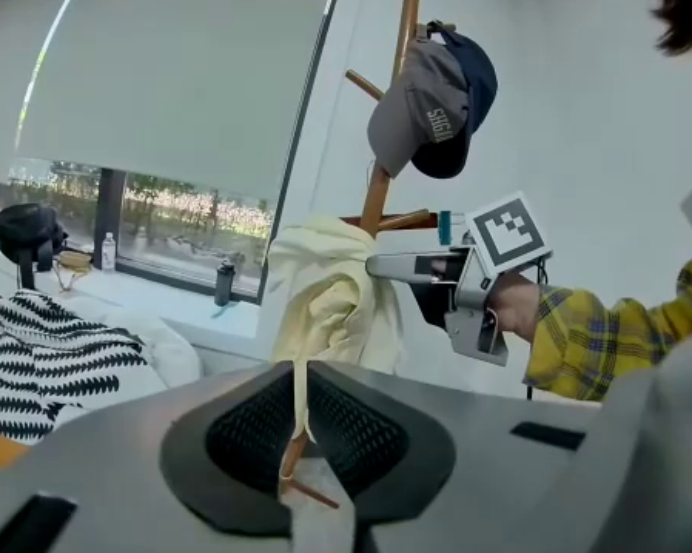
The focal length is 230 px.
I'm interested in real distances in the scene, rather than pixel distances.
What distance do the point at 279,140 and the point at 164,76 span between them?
0.645 metres

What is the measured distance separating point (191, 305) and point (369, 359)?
0.936 metres

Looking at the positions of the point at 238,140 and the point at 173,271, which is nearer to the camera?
the point at 238,140

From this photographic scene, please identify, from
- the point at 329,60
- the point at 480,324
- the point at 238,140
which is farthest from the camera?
the point at 238,140

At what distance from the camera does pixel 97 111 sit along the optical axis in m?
0.541

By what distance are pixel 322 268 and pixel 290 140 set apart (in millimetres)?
810

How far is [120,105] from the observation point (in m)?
0.577

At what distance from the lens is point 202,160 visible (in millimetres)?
787

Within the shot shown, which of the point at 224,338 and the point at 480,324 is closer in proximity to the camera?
the point at 480,324

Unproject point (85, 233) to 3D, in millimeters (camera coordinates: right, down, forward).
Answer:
(-1414, -200, 781)

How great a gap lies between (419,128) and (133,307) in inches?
43.47

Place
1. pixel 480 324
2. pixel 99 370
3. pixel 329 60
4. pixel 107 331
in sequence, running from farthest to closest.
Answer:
pixel 329 60, pixel 107 331, pixel 99 370, pixel 480 324

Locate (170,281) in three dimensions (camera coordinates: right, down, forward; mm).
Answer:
(-876, 44, 971)

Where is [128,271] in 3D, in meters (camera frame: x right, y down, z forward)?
(-1.103, 0.006, 0.884)

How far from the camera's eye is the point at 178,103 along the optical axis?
670mm

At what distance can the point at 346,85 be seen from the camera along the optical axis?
68.7 centimetres

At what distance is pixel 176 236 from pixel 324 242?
42.24 inches

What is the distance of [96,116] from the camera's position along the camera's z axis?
0.546 metres

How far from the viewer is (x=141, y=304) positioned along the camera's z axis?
750mm

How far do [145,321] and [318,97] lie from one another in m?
1.016

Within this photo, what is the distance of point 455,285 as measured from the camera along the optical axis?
0.822 ft

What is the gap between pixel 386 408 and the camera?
0.230 feet

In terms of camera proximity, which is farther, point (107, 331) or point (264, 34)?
point (264, 34)
